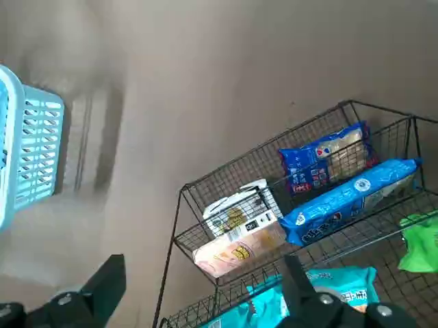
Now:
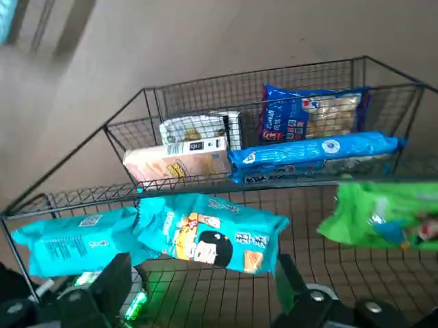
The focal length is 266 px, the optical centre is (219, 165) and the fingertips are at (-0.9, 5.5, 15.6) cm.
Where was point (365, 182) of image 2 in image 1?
[423, 221]
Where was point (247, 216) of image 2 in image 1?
[340, 277]
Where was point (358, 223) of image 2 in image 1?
[430, 252]
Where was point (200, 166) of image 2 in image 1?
[259, 241]
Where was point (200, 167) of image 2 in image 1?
[260, 241]
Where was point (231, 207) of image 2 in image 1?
[323, 274]
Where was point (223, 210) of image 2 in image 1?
[319, 279]
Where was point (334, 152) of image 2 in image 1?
[367, 188]
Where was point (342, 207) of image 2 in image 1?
[411, 243]
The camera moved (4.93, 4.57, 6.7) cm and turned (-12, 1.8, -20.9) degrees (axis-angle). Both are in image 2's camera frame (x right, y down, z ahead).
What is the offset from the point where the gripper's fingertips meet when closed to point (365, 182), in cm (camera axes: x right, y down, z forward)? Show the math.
Match in image 1: (423, 221)
Lens distortion: small
With the camera's turn undone = (423, 221) rotated by (12, -1.8, 20.9) degrees = (380, 228)
Parallax in y = 228 - 182 = 46 px
Pixels from centre = 228 - 165 = 63 px
Depth = (focal length * move down - pixels from centre * move ahead) / parallax = (266 * 4.57 - 63 * 6.7) / 46 = (1215.62 - 422.1) / 46 = 793.52 / 46 = 17.3 cm
Right of the camera = (x - centre x) * depth / focal length = (365 - 219) * 17.3 / 266 = 9.5 cm
Down from the camera = (y - centre y) * depth / focal length = (182 - 165) * 17.3 / 266 = 1.1 cm
Offset = (right, down, depth) - fingertips = (9.5, 1.1, 17.3) - (-0.9, 5.5, 15.6) = (10.4, -4.4, 1.7) cm
Between the fingers? no
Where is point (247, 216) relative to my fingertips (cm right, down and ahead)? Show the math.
Match in image 1: (340, 277)
Lens distortion: small
With the camera's turn undone = (340, 277) rotated by (12, -1.8, 20.9) degrees = (288, 247)
Parallax in x = 288 - 247 = 41 px
Pixels from centre = 288 - 219 = 69 px
Depth = (focal length * move right - pixels from centre * move ahead) / parallax = (266 * 4.93 - 69 * 6.7) / 41 = (1311.38 - 462.3) / 41 = 849.08 / 41 = 20.7 cm
Right of the camera = (x - centre x) * depth / focal length = (247 - 219) * 20.7 / 266 = 2.2 cm
Down from the camera = (y - centre y) * depth / focal length = (216 - 165) * 20.7 / 266 = 4.0 cm
Offset = (right, down, depth) - fingertips = (2.2, 4.0, 20.7) - (-0.9, 5.5, 15.6) = (3.1, -1.5, 5.1) cm
Between the fingers? no
